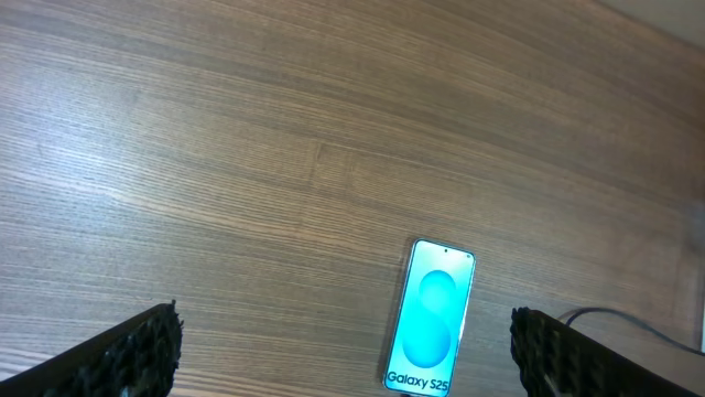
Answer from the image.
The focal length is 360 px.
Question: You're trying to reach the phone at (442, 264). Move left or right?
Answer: right

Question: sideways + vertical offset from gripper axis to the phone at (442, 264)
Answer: right 9.0 centimeters / down 14.4 centimeters

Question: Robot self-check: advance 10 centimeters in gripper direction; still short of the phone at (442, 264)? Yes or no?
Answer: yes

